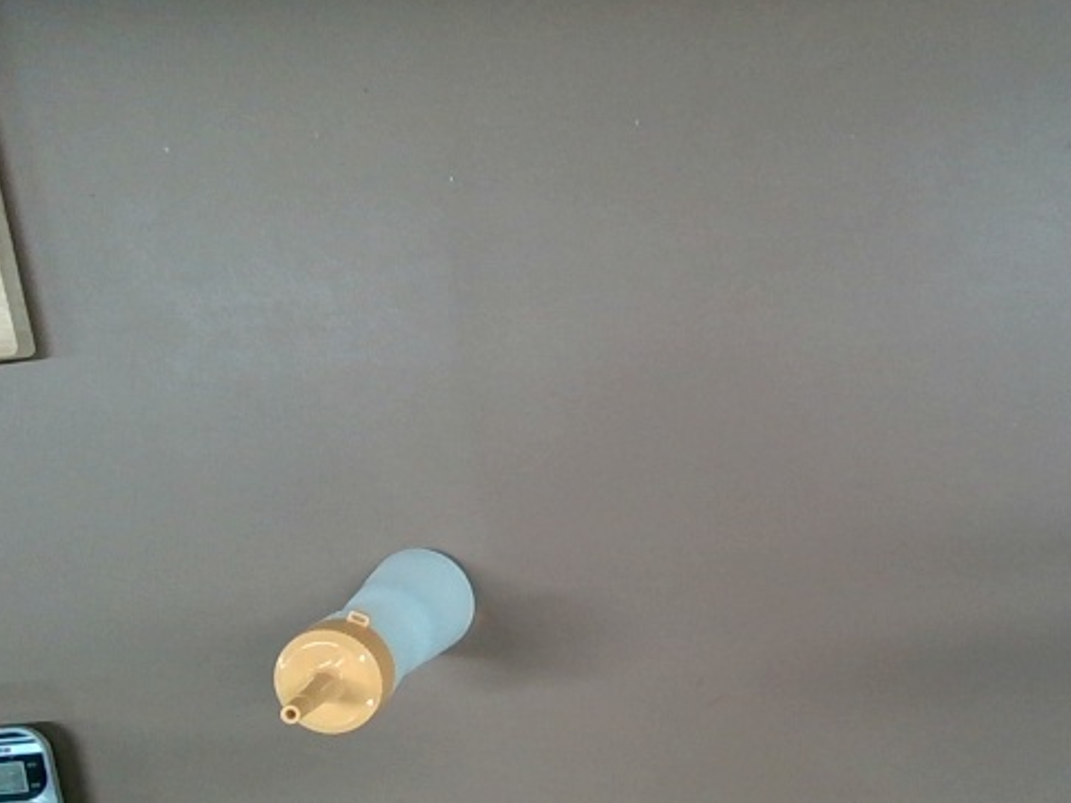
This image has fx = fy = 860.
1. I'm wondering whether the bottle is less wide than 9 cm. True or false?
True.
